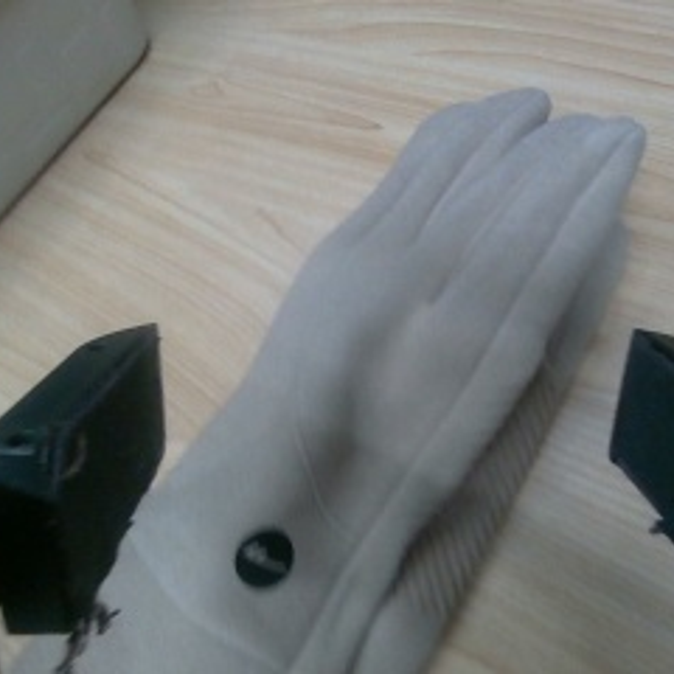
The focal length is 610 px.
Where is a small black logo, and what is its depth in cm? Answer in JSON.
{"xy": [265, 560], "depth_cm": 15.0}
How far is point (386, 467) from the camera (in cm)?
15.7
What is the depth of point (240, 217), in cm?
25.5
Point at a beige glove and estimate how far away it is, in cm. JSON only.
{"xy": [346, 439], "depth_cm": 16.1}
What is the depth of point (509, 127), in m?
0.20
